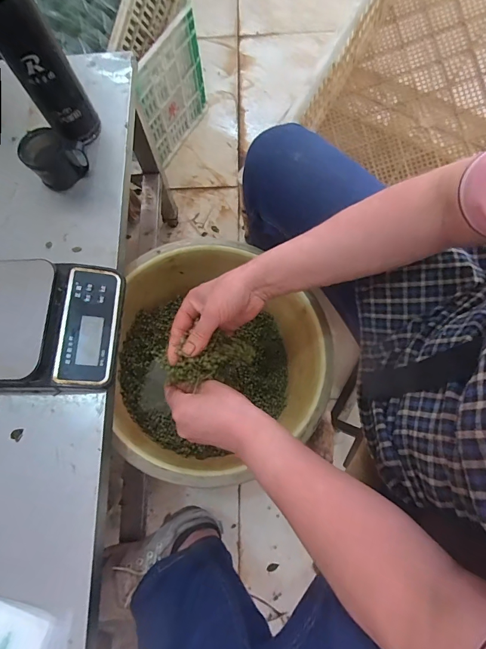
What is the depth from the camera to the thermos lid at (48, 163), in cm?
51.6
